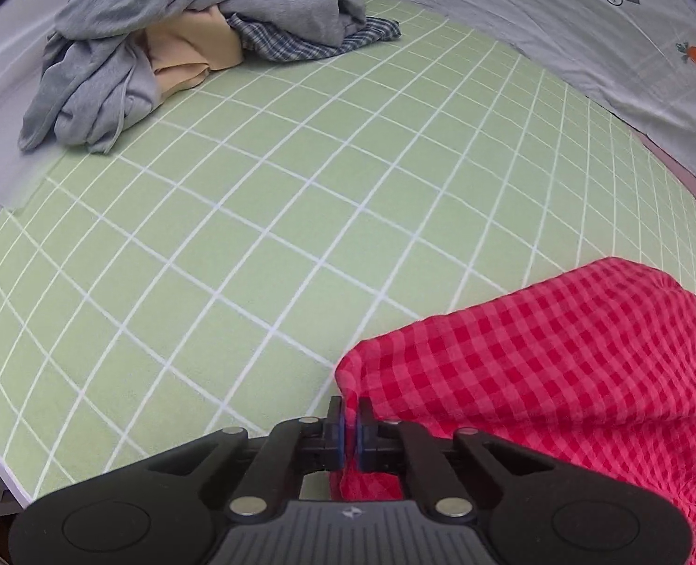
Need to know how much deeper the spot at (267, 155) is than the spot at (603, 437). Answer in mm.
71 mm.
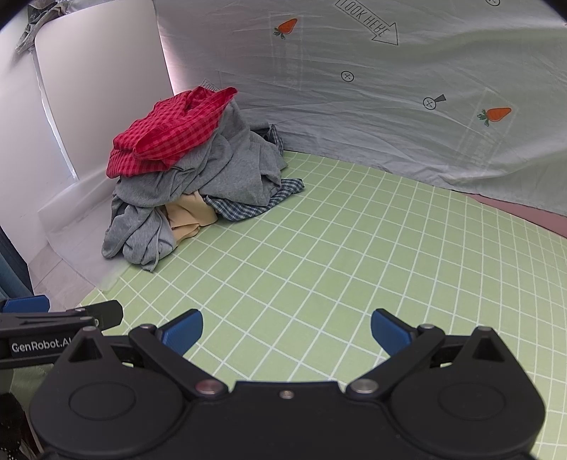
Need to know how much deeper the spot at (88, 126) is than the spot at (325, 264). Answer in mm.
117 mm.
